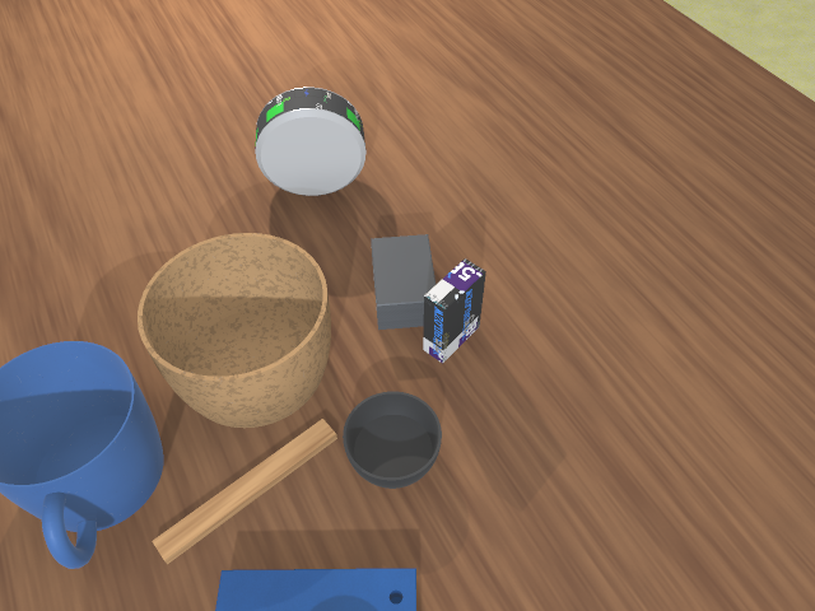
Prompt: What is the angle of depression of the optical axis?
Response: 52°

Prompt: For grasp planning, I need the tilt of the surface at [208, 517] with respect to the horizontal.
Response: 1°

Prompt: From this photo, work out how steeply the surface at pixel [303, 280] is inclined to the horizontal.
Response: 86°

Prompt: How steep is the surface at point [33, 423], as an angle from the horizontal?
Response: 84°

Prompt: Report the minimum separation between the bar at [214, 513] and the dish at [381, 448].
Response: 1.0 centimeters

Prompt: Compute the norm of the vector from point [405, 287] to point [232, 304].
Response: 12.3 centimeters

